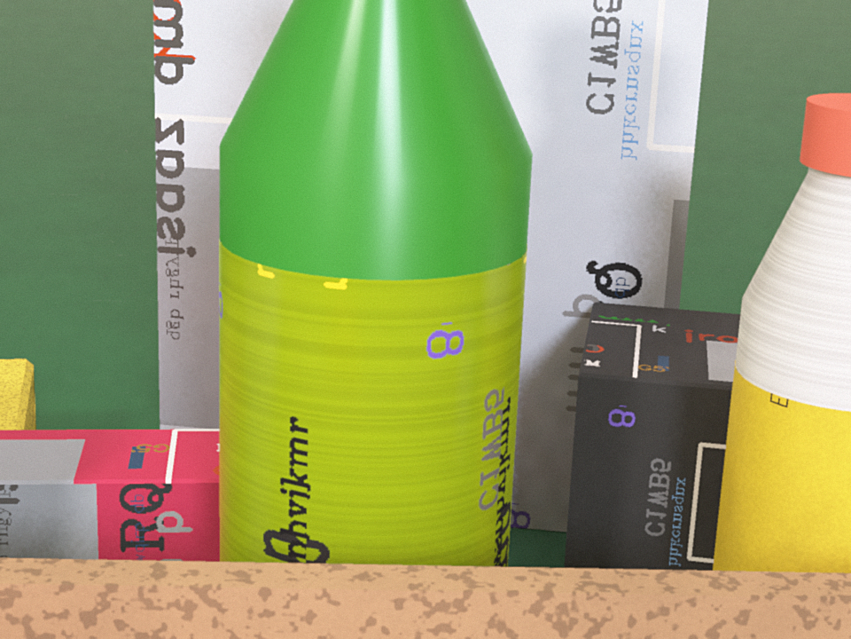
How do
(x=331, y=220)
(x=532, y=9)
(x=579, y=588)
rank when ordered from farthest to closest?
(x=532, y=9) > (x=331, y=220) > (x=579, y=588)

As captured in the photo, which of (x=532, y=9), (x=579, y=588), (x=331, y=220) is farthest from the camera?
(x=532, y=9)

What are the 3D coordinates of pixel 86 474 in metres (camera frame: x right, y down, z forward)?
(-0.083, 0.038, 0.360)

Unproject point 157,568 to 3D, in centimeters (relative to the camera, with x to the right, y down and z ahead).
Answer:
(-4.6, 4.2, 25.0)

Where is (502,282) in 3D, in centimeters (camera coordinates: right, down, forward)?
(1.5, -0.7, 29.2)

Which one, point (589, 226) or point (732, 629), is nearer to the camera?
point (732, 629)

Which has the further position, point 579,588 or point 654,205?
point 654,205

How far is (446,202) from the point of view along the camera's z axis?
27.7 cm

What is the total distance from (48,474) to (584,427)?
132 millimetres

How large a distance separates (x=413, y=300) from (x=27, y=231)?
0.533m

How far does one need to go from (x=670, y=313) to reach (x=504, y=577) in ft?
0.576

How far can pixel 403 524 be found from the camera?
0.294 meters

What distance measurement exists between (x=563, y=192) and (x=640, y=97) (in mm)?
34

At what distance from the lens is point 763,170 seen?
3.314ft

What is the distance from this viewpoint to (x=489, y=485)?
0.998ft

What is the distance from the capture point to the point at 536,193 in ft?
1.358

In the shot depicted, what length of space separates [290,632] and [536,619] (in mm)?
42

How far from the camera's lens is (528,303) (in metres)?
0.424

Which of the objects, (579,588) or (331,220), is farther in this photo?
(331,220)

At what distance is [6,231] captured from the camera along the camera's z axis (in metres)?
0.768

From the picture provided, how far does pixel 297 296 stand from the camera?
0.282 meters

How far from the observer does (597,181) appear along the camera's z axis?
0.411 metres

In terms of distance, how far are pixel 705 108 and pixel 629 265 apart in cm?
89.0
